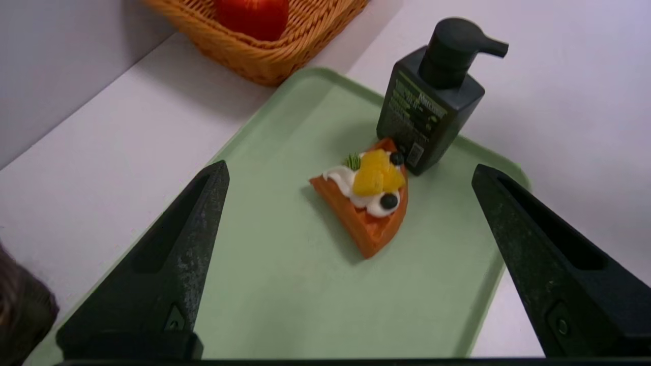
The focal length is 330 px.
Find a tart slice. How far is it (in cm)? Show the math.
Position in the image: (360, 187)
Endpoints: (348, 157), (398, 227)
Span in pixels = sqrt((398 - 348)^2 + (227 - 157)^2) = 86 px
Real span: about 6.9 cm
Distance = focal length * real span / span in pixels = 330 * 6.9 / 86 = 26.5 cm
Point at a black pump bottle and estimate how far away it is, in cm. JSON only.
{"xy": [435, 94], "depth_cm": 22.8}
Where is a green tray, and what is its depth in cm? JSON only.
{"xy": [301, 301], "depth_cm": 26.4}
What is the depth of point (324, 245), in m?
0.28
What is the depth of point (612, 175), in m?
0.32
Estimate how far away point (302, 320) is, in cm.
25.8
